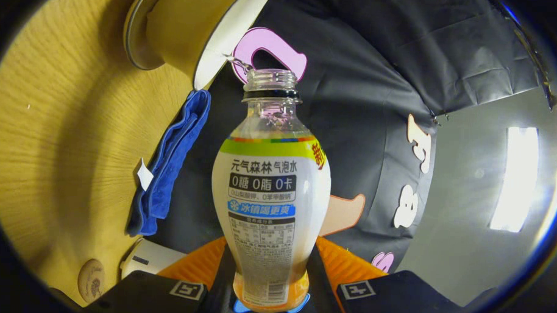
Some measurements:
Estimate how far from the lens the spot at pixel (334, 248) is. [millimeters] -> 111 mm, roughly.
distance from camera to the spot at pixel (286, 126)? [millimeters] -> Roughly 88 mm.
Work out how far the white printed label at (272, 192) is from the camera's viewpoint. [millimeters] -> Around 76 mm.
